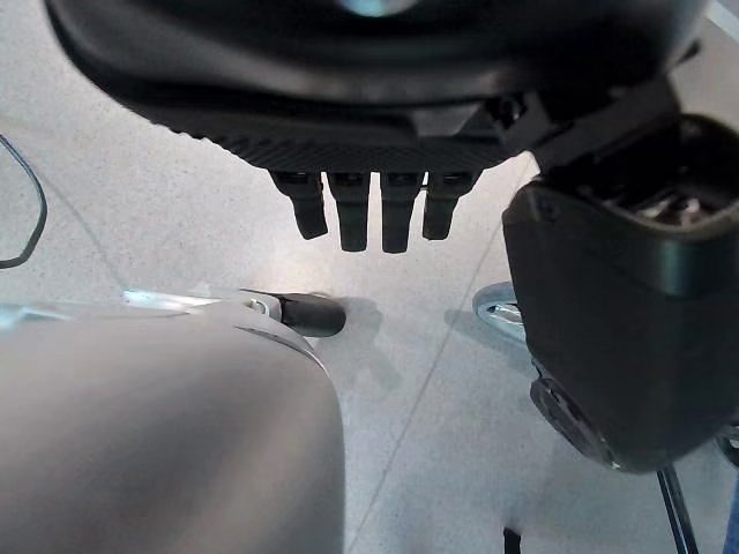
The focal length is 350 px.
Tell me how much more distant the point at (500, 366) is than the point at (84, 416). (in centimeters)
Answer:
54.9 cm
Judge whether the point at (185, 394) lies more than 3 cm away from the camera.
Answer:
yes
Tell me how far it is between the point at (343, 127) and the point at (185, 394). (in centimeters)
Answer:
6.5 cm
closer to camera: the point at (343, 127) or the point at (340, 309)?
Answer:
the point at (343, 127)
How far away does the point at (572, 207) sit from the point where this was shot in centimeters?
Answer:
6.0 cm
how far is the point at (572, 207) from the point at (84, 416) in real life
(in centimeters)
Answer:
9.5 cm
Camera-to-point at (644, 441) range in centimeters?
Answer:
6.7 cm
